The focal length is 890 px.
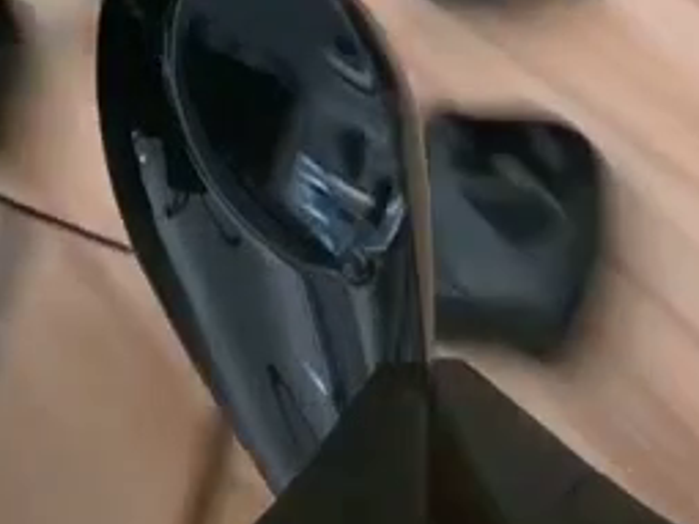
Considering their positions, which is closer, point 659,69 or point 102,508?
point 659,69

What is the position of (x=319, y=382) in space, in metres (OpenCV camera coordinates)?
(-0.004, 0.016, 0.117)

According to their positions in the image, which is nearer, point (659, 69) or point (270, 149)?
point (270, 149)

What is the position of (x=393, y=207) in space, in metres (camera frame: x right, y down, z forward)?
(0.006, -0.007, 0.113)

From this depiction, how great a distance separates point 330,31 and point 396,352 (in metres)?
0.042

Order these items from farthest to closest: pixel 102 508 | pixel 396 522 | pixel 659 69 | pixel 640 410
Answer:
1. pixel 102 508
2. pixel 659 69
3. pixel 640 410
4. pixel 396 522

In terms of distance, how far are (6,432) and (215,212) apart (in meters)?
0.338

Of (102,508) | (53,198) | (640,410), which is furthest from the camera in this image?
(53,198)

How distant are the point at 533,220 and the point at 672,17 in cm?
10.2

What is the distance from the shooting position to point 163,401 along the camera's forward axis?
38.1cm

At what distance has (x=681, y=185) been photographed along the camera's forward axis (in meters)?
0.319

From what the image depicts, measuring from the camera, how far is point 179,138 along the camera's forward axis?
0.398 ft

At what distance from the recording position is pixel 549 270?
11.97 inches

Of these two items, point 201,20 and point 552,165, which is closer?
point 201,20

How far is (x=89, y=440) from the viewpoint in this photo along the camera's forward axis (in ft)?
1.287

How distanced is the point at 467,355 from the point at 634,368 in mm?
60

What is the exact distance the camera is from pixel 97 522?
37.8cm

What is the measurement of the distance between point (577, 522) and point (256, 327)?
0.060 m

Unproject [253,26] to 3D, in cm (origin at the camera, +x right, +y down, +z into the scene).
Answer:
(-1.3, -3.1, 11.6)

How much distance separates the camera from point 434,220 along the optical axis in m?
0.325

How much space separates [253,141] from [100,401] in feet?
1.000

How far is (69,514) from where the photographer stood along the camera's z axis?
15.18 inches

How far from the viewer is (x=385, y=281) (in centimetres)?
11.4
